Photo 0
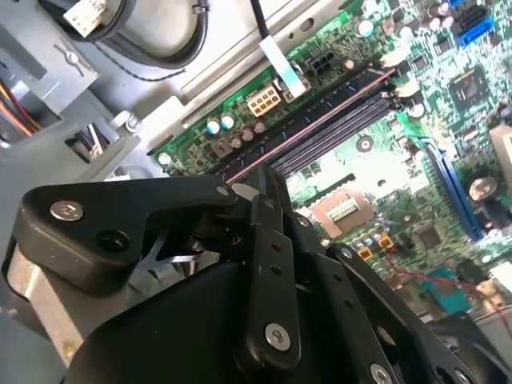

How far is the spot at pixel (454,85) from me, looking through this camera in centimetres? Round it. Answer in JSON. {"value_cm": 20}
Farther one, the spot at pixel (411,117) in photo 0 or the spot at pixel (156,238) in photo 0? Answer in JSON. {"value": "spot at pixel (411,117) in photo 0"}
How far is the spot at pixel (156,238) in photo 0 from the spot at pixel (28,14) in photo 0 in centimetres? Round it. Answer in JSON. {"value_cm": 12}
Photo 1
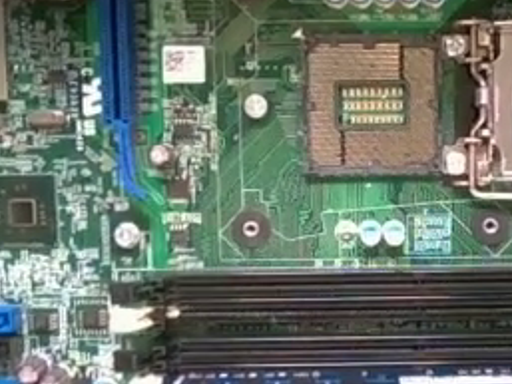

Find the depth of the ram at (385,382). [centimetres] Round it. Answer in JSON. {"value_cm": 22}
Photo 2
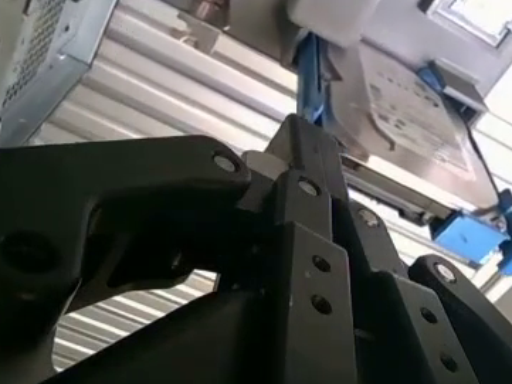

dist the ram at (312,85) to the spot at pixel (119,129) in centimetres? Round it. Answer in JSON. {"value_cm": 18}
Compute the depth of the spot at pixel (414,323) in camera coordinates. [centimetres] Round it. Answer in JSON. {"value_cm": 9}
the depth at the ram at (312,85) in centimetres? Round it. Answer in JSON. {"value_cm": 27}
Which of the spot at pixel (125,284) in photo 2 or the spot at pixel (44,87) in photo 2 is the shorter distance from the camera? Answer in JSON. {"value": "spot at pixel (125,284) in photo 2"}
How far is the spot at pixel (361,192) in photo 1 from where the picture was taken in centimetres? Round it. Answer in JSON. {"value_cm": 24}
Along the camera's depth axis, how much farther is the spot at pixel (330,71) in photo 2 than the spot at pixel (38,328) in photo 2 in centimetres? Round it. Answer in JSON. {"value_cm": 21}
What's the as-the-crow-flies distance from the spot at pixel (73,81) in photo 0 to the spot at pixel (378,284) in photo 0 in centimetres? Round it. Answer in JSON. {"value_cm": 16}
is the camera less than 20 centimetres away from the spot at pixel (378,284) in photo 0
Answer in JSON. {"value": true}
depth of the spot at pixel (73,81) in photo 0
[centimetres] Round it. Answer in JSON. {"value_cm": 15}
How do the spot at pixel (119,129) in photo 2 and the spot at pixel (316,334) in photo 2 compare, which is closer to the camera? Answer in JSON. {"value": "spot at pixel (316,334) in photo 2"}
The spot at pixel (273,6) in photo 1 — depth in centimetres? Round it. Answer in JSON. {"value_cm": 24}
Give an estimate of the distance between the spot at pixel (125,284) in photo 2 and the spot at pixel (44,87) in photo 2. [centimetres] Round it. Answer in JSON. {"value_cm": 25}
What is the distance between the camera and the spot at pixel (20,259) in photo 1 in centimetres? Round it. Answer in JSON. {"value_cm": 26}
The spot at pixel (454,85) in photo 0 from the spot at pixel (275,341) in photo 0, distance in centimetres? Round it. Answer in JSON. {"value_cm": 21}
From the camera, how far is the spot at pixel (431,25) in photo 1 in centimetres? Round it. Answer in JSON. {"value_cm": 24}
